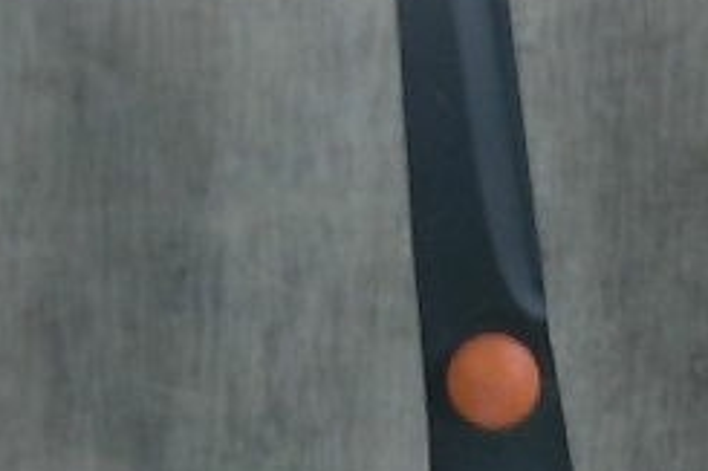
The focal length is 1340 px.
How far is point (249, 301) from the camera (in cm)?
19.0
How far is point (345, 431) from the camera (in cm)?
19.5
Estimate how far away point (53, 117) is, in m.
0.182
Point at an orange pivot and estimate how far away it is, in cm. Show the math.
Location: (489, 382)
Endpoints: (494, 333), (494, 431)
Span in pixels = 431 - 333 = 98 px
Physical span ≈ 1.0 cm
Distance = focal length · physical span / span in pixels = 1340 · 1.0 / 98 = 13.7 cm
